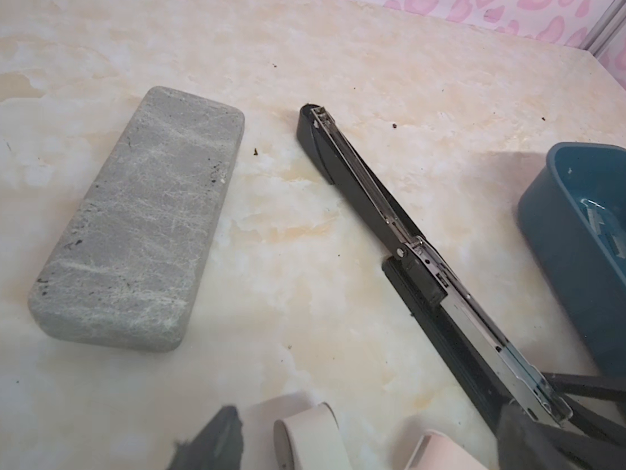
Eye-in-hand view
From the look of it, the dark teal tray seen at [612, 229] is 0.405 meters from the camera.
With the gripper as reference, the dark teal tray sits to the right.
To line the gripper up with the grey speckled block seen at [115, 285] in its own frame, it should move 0.119 meters to the left and 0.024 meters down.
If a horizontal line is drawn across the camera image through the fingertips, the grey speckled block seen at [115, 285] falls above it.
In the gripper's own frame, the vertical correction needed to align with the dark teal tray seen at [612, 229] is 0.111 meters down.
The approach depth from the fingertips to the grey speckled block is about 0.087 meters.
